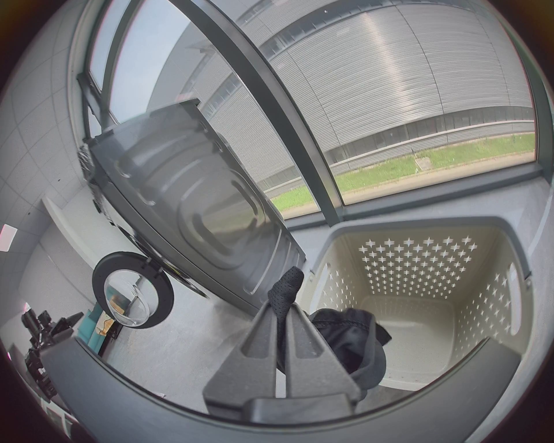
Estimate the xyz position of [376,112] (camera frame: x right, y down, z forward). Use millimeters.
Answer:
(375, -411, 423)

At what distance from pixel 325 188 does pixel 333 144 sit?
0.674 ft

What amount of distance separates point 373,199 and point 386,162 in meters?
0.214

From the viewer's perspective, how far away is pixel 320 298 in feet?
0.936

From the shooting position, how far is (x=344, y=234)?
0.305 metres

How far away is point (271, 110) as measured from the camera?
17.86 inches

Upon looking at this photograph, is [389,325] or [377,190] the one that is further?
[377,190]

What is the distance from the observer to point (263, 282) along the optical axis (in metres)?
0.487

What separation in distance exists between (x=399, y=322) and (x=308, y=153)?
0.665 metres

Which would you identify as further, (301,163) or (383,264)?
(301,163)

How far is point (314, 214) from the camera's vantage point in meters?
0.916

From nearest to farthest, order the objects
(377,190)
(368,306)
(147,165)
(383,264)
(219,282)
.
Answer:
(147,165), (383,264), (219,282), (368,306), (377,190)

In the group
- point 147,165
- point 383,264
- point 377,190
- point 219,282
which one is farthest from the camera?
point 377,190

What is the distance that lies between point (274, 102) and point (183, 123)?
0.302m

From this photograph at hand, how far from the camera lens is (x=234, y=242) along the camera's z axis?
430mm

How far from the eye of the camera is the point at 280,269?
56.7 cm

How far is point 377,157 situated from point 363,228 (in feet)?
1.593

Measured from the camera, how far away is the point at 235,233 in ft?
1.441

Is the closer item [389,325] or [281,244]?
[389,325]

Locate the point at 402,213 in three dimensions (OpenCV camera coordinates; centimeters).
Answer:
(60.7, -3.6, 60.0)

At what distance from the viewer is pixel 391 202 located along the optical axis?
24.55 inches

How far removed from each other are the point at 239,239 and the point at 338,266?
288mm

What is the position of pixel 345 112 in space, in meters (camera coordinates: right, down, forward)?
(0.264, -0.422, 0.471)
